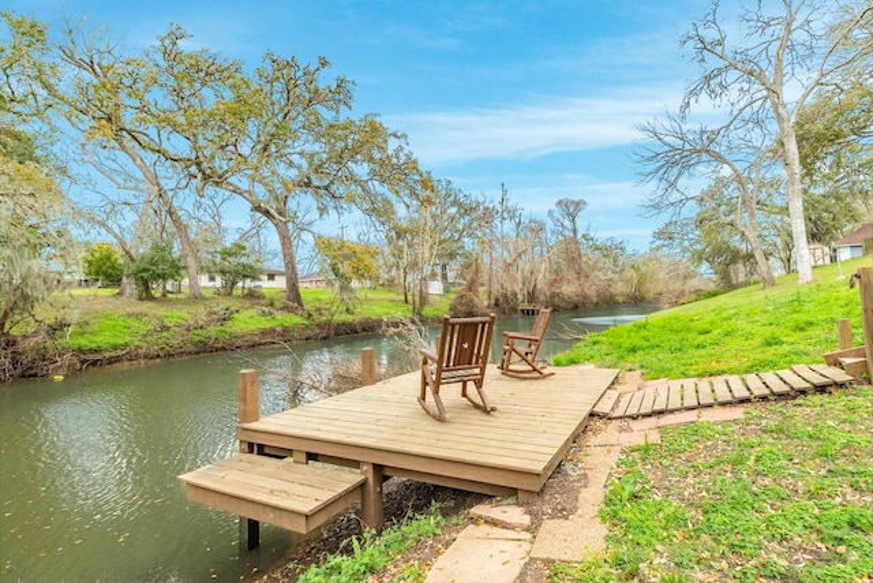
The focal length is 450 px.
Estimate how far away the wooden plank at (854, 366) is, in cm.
431.2
